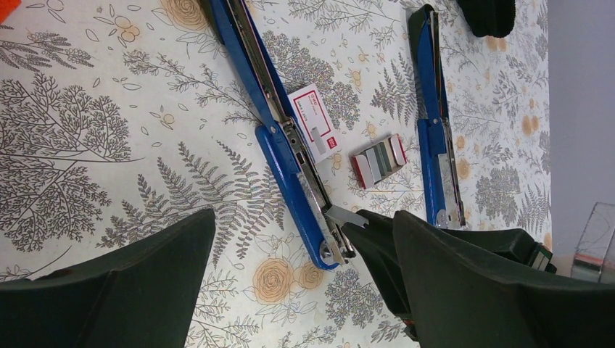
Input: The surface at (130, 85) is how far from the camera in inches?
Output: Roughly 8.6 in.
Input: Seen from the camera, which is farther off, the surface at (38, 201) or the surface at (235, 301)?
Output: The surface at (235, 301) is deeper.
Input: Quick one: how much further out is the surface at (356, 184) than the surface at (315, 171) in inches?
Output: Roughly 2.5 in.
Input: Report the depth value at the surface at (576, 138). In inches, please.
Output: Its depth is about 26.0 in.
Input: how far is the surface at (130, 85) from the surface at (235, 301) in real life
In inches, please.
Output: Somewhere around 7.2 in.
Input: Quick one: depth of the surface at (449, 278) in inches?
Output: Maybe 3.6 in.
